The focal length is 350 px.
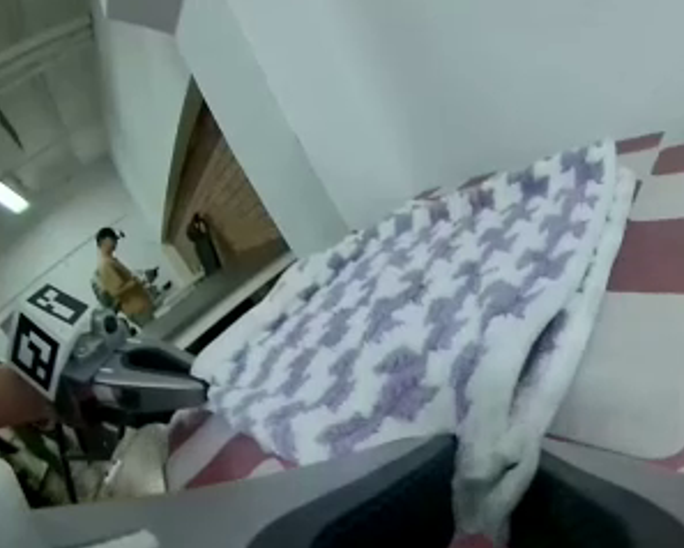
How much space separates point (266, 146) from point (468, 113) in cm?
49.5

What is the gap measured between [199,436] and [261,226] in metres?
1.652

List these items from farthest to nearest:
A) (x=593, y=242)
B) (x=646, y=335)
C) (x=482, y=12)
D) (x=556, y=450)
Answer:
1. (x=482, y=12)
2. (x=593, y=242)
3. (x=646, y=335)
4. (x=556, y=450)

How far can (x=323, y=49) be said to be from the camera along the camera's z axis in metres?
0.701

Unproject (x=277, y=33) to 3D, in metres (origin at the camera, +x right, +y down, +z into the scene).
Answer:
(-0.164, -0.488, 0.668)

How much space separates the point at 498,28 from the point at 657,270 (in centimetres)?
48.6

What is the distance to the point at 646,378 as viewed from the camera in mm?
98

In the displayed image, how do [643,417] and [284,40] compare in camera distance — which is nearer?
[643,417]

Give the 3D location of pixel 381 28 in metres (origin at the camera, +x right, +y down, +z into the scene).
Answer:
(0.044, -0.479, 0.605)

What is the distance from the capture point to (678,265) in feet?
0.419

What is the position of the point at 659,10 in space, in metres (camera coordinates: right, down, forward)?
(0.352, -0.341, 0.236)

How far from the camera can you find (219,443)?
0.286 m

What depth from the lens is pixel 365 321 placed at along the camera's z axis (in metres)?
0.273

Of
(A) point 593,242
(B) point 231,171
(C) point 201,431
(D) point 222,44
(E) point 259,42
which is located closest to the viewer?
(A) point 593,242

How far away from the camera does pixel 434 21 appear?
1.674 ft

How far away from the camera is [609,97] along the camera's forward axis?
349 millimetres

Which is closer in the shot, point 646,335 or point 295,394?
point 646,335

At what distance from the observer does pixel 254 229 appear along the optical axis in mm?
2017

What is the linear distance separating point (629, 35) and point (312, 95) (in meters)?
0.594

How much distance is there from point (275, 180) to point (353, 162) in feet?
0.863

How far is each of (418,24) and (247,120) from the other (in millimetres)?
479

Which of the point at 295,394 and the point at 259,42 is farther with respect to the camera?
the point at 259,42

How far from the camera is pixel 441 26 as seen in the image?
50.5 cm
